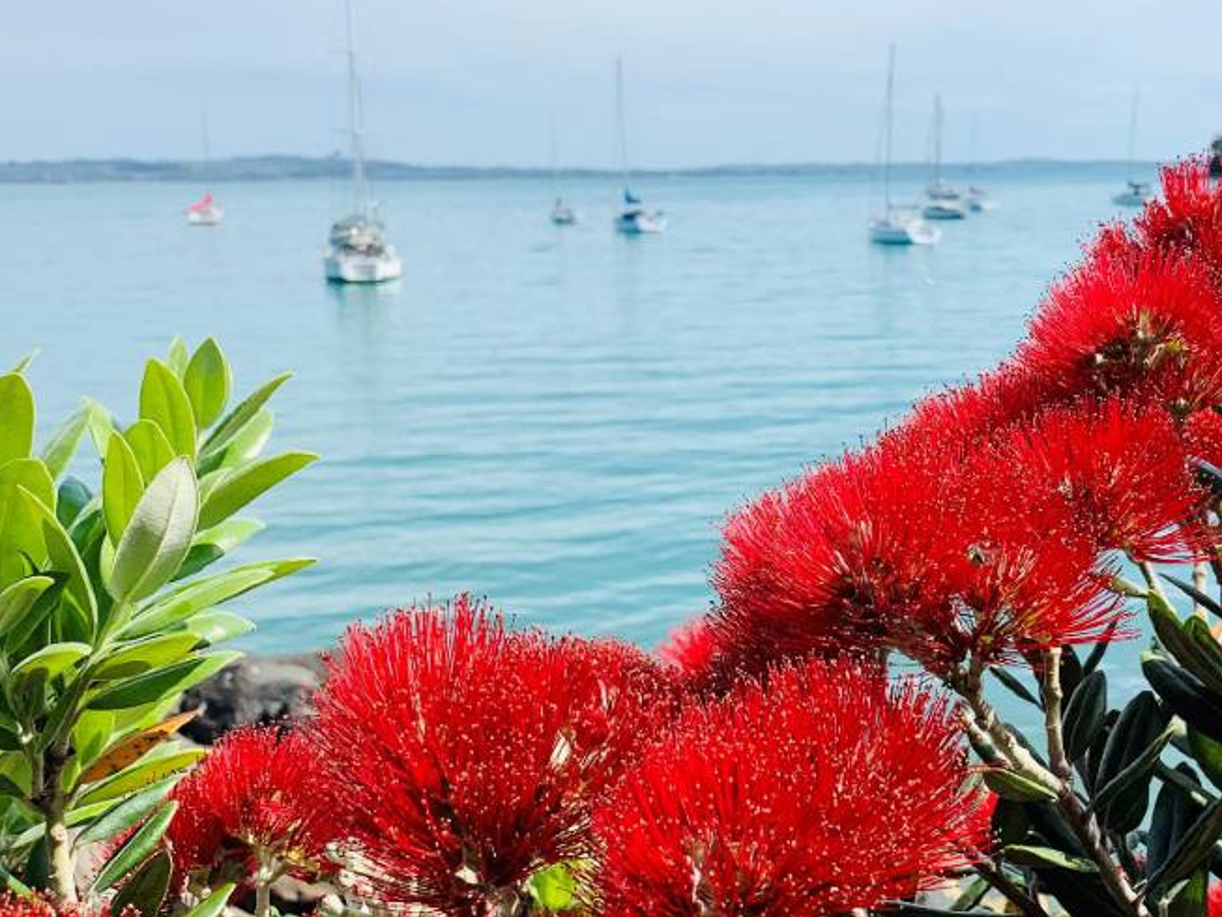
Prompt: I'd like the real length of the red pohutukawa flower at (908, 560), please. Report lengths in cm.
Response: 11.7 cm

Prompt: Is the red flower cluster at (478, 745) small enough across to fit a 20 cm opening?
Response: yes

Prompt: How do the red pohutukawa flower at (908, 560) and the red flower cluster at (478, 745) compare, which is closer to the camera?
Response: the red flower cluster

